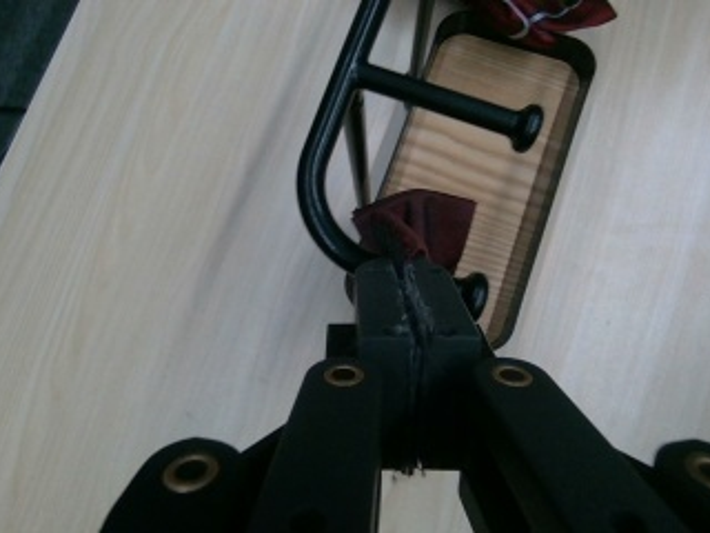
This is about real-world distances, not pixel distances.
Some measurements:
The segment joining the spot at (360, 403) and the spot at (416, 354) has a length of 2 cm.
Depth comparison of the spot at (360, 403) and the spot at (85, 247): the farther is the spot at (85, 247).
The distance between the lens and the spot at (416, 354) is 8 cm.
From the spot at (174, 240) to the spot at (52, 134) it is 13 cm.
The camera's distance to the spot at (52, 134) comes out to 35 cm.
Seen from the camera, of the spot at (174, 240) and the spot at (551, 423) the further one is the spot at (174, 240).
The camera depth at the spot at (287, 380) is 30 cm.
